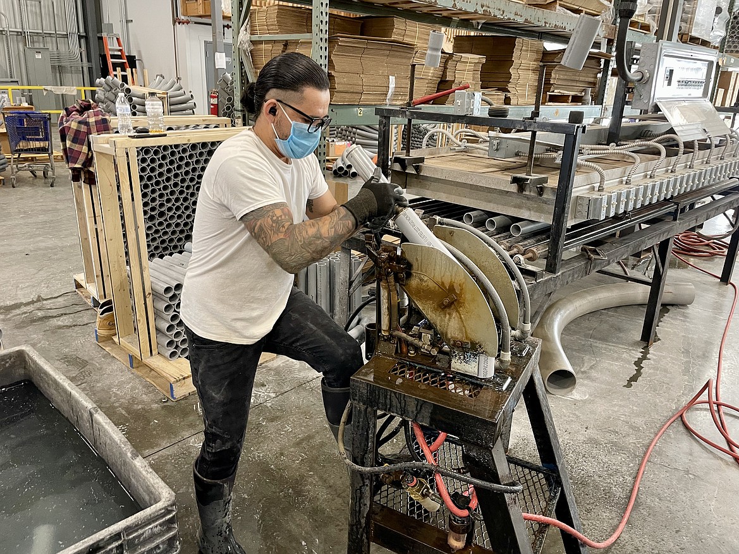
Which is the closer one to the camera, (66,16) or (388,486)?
(388,486)

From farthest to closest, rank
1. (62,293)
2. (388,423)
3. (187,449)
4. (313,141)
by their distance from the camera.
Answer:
(62,293) > (187,449) > (388,423) > (313,141)

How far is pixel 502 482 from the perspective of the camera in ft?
3.92

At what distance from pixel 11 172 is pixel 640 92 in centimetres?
795

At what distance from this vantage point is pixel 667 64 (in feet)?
8.88

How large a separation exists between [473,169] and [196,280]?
4.38 feet

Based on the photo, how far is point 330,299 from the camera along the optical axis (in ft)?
10.7

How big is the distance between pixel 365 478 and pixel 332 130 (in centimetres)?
544

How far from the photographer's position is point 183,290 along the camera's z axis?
5.20 ft

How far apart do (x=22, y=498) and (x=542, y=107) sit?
3.84 meters

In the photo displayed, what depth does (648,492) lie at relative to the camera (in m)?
2.12

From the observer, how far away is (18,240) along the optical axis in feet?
16.1

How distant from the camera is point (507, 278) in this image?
4.60 ft

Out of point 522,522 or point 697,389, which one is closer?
point 522,522

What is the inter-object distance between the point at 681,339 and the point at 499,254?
2540 millimetres

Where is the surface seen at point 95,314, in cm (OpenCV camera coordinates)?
(-180, 25, 355)

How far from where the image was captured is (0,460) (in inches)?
62.5

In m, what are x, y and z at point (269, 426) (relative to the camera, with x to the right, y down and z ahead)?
(-0.45, 0.68, 2.44)

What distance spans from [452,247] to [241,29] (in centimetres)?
215

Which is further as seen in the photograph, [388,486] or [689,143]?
[689,143]

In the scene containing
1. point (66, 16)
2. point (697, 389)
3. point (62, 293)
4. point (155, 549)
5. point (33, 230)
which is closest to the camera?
point (155, 549)

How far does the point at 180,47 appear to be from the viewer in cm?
1059

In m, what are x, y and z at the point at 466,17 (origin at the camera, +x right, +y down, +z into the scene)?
(0.66, -1.75, 3.64)
